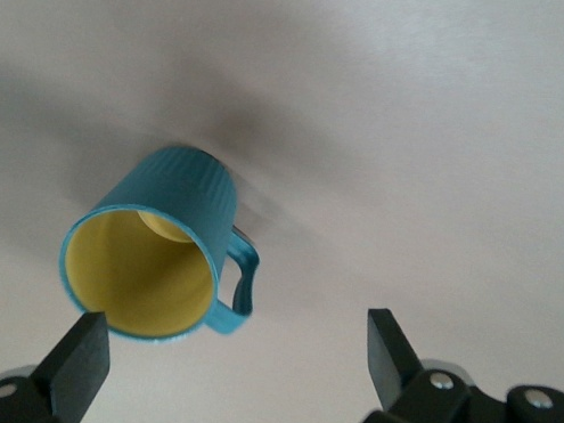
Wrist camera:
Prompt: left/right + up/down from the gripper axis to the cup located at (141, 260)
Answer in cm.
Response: left: 6.9 centimetres; down: 2.1 centimetres

